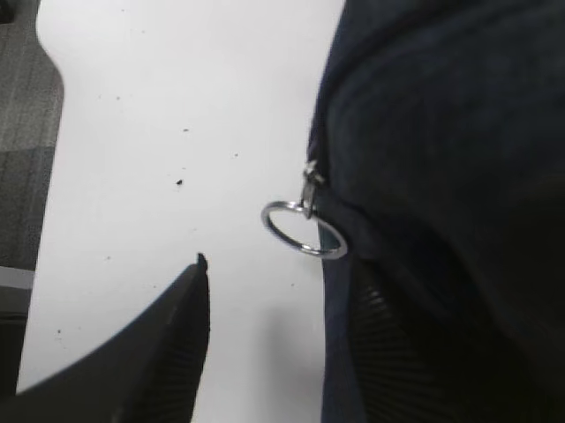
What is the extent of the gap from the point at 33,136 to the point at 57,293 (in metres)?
1.208

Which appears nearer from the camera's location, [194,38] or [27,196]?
[194,38]

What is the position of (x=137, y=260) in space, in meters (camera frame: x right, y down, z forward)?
(-0.067, 0.030, 0.198)

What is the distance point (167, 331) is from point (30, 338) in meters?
0.137

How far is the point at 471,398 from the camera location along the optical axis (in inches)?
2.37

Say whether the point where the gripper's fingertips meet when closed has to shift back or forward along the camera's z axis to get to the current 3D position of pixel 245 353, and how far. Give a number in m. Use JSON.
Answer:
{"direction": "forward", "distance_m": 0.058}

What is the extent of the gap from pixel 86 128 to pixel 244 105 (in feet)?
0.276

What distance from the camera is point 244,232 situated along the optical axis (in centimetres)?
20.3

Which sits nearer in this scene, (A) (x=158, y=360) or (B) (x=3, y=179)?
(A) (x=158, y=360)

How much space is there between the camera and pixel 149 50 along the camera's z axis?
25.6 cm

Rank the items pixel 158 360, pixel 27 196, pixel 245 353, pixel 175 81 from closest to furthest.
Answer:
pixel 158 360 < pixel 245 353 < pixel 175 81 < pixel 27 196

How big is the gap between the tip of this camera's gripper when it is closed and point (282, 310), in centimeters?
6.9

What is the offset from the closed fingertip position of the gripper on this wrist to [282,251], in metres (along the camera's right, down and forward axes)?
(0.000, 0.000, 0.077)

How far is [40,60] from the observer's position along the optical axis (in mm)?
1358

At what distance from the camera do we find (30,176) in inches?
45.57

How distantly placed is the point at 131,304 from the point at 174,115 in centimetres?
10.1

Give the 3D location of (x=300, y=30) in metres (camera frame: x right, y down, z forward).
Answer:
(0.009, -0.099, 0.261)

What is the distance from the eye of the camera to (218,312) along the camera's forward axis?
186 millimetres

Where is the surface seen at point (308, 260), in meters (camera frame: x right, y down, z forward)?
(0.011, 0.029, 0.195)

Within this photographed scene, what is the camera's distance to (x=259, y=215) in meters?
0.206

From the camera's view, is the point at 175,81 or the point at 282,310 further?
the point at 175,81

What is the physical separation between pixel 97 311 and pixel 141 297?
1.9 cm

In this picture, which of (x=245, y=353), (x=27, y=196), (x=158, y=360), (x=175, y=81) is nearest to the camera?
(x=158, y=360)

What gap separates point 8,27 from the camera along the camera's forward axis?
1.438m

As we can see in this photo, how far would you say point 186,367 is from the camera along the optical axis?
0.095 metres

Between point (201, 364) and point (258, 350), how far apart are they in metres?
0.075

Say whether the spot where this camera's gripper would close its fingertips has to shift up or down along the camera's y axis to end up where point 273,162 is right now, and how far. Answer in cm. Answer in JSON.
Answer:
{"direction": "up", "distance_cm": 4.2}
